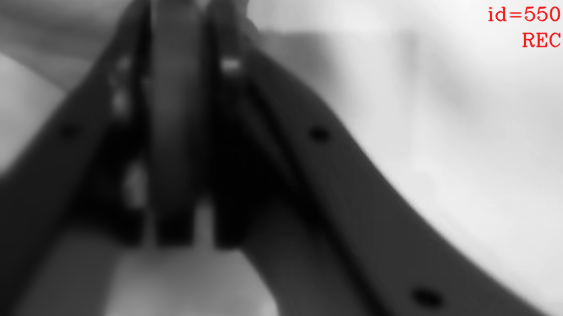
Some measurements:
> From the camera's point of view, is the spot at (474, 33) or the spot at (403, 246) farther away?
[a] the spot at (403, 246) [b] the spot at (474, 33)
b
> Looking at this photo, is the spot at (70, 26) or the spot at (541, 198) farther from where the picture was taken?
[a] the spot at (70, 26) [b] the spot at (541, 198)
b
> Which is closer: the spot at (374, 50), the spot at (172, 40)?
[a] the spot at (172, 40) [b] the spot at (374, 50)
a
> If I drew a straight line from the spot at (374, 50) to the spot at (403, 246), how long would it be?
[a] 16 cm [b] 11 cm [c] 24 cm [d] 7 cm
d
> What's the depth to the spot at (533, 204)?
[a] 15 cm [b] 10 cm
a
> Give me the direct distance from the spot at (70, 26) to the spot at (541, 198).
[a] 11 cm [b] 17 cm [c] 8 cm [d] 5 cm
a
